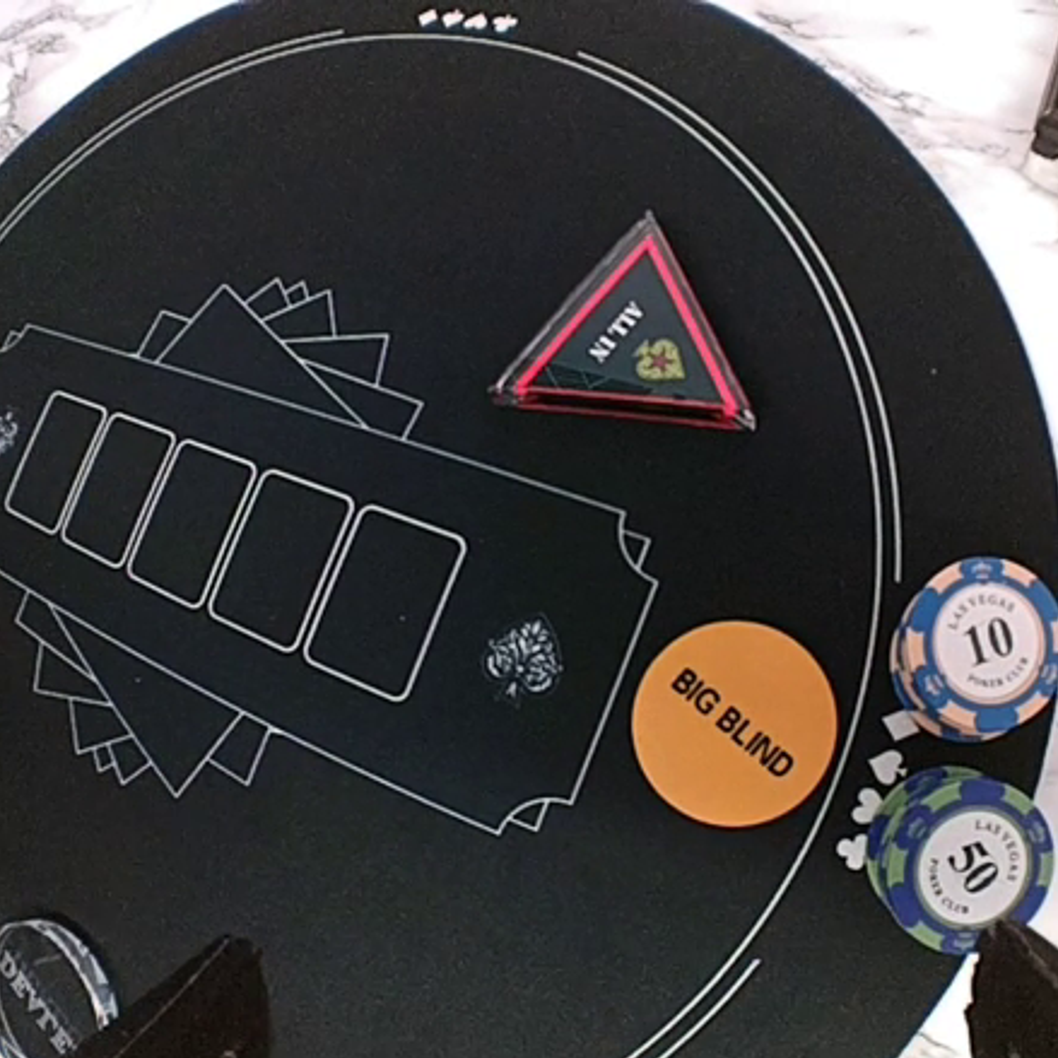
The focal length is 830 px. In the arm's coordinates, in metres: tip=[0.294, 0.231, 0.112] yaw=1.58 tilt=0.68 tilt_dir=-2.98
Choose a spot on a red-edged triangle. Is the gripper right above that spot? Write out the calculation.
Red-edged triangle: at (630, 348)
Where the gripper would land: (669, 878)
Offset right in the picture ≈ -0.007 m
Offset up in the picture ≈ 0.135 m
Picture right, in the arm's axes = (cos(yaw), sin(yaw)) = (cos(1.58), sin(1.58)) = (-0.009, 1.000)
Picture up, in the arm's axes = (-sin(yaw), cos(yaw)) = (-1.000, -0.009)
Move = offset right * picture right + offset up * picture up = -0.007 * (-0.009, 1.000) + 0.135 * (-1.000, -0.009) = (-0.135, -0.008) m
Goal = tip + move = (0.294, 0.231) + (-0.135, -0.008) = (0.159, 0.223) m
Length of the move = sqrt((-0.135)^2 + (-0.008)^2) = 0.135 m
Lined up (within 0.02 m)? 0.135 >= 0.02, so no
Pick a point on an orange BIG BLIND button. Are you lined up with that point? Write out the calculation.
Orange BIG BLIND button: at (733, 704)
Where the gripper would land: (669, 878)
Offset right in the picture ≈ 0.016 m
Offset up in the picture ≈ 0.042 m
Picture right, in the arm's axes = (cos(yaw), sin(yaw)) = (cos(1.58), sin(1.58)) = (-0.009, 1.000)
Picture up, in the arm's axes = (-sin(yaw), cos(yaw)) = (-1.000, -0.009)
Move = offset right * picture right + offset up * picture up = 0.016 * (-0.009, 1.000) + 0.042 * (-1.000, -0.009) = (-0.042, 0.016) m
Goal = tip + move = (0.294, 0.231) + (-0.042, 0.016) = (0.252, 0.247) m
Length of the move = sqrt((-0.042)^2 + 0.016^2) = 0.045 m
Lined up (within 0.02 m)? 0.045 >= 0.02, so no
